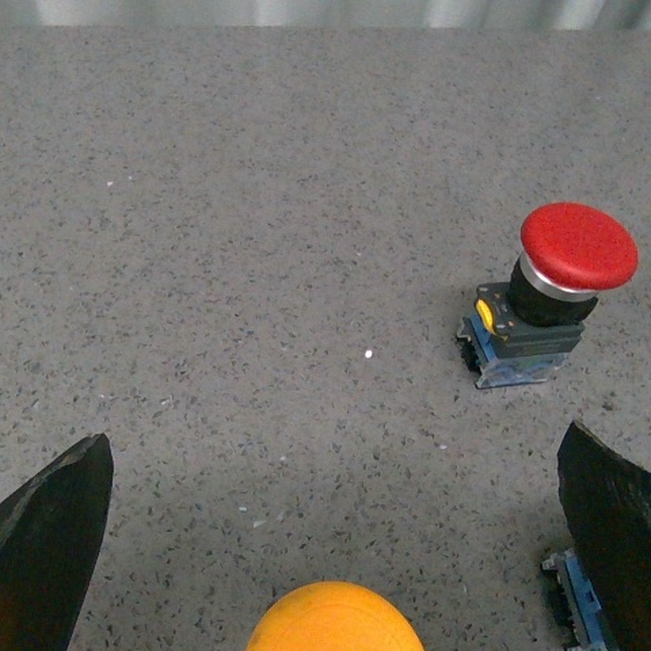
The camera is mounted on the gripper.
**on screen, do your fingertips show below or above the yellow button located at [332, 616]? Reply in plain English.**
The fingertips appear above the yellow button located at [332, 616] in the 2D image.

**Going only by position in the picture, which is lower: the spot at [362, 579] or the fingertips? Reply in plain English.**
The spot at [362, 579] is lower in the picture.

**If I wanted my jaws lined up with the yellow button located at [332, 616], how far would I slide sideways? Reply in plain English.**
Around 0.1 inches right.

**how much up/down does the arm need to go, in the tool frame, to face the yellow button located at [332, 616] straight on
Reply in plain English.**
1.3 inches down.

